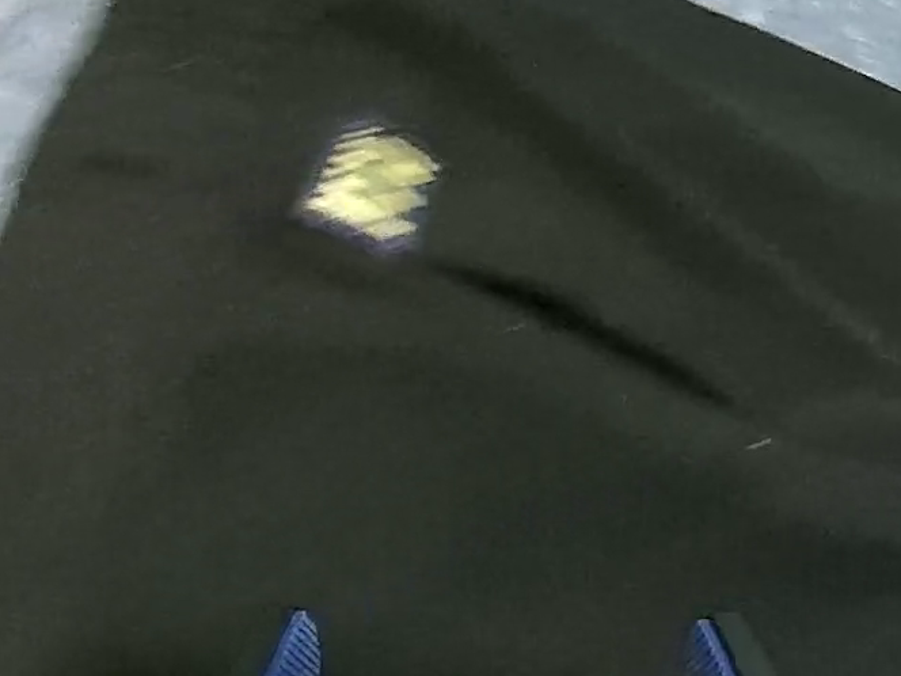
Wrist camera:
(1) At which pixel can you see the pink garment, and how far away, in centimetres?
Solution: Not in view.
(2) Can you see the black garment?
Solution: Yes.
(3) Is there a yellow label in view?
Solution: Yes.
